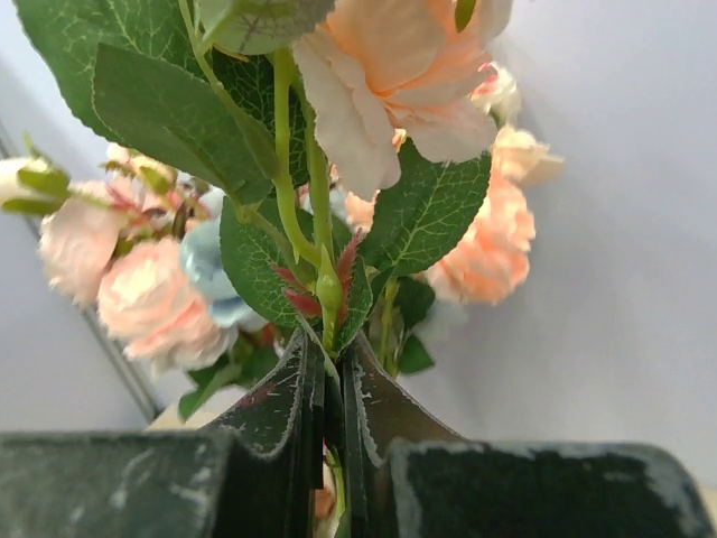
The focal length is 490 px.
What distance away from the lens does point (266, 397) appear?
90 millimetres

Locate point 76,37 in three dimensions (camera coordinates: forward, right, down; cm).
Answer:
(8.6, -5.1, -4.2)

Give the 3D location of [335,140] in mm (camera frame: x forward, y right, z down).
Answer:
(92, -4, -24)

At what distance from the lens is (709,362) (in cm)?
44.3

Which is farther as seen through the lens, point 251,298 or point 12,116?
point 12,116

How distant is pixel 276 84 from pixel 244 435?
63mm

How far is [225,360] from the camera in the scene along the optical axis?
25.2 centimetres

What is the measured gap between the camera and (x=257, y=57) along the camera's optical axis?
3.61 inches

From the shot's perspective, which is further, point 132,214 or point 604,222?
point 604,222

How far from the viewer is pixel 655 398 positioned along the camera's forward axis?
1.588 feet

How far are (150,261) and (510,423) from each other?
0.483 m

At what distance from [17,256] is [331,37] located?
0.838m

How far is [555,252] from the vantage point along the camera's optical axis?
17.95 inches

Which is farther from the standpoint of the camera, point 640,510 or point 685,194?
point 685,194

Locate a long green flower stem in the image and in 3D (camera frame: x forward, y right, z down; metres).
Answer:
(320,224), at (0.108, -0.008, -0.010)

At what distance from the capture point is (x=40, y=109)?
0.651 meters

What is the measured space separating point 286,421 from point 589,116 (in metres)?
0.396

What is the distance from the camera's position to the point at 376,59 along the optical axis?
88 mm
